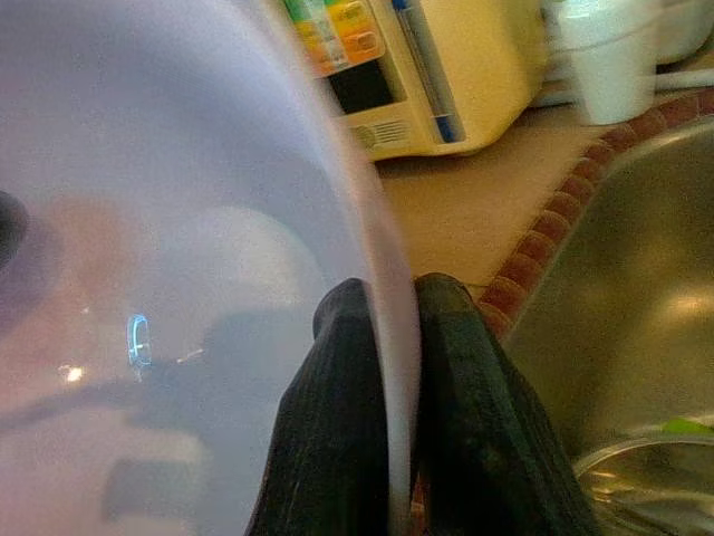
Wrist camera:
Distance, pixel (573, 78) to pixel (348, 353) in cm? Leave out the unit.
28.2
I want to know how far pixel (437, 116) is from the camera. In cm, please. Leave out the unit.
29.5
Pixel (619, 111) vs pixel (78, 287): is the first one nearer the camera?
Nope
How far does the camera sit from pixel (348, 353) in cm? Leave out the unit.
6.5
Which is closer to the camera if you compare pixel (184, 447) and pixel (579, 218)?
pixel (184, 447)
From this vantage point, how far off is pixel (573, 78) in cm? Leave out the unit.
27.6
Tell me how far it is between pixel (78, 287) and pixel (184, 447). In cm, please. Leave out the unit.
5.4
